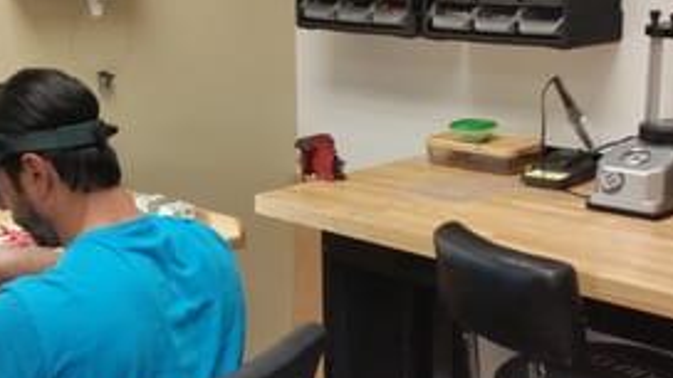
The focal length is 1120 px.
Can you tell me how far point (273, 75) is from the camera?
10.3ft

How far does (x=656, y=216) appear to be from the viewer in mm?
2086

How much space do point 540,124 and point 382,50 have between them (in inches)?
20.1

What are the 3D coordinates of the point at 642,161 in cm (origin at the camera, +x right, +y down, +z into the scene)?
(57, -5, 212)

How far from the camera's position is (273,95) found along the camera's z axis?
314 centimetres

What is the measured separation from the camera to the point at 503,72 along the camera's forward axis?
2657 millimetres

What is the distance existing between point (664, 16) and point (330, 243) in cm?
83

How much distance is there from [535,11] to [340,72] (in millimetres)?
785

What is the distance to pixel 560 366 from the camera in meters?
1.84

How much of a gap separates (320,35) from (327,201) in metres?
0.92

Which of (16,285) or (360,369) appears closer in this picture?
(16,285)

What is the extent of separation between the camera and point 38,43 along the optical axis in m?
2.60

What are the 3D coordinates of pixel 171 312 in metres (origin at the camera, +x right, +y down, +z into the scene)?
(-0.22, 0.16, 1.48)

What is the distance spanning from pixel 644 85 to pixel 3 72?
142 centimetres

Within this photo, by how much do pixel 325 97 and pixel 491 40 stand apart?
0.75m

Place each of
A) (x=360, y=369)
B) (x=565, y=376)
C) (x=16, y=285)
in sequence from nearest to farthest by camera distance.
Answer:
(x=16, y=285) < (x=565, y=376) < (x=360, y=369)

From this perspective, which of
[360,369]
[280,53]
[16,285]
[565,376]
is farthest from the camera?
[280,53]

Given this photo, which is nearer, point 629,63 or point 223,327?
point 223,327

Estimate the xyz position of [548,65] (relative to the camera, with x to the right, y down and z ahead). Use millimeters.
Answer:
(476, -278, 2573)

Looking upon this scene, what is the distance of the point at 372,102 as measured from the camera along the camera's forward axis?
2966 mm

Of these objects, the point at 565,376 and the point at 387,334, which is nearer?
the point at 565,376

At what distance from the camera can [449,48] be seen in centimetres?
275

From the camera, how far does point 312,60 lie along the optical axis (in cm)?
311
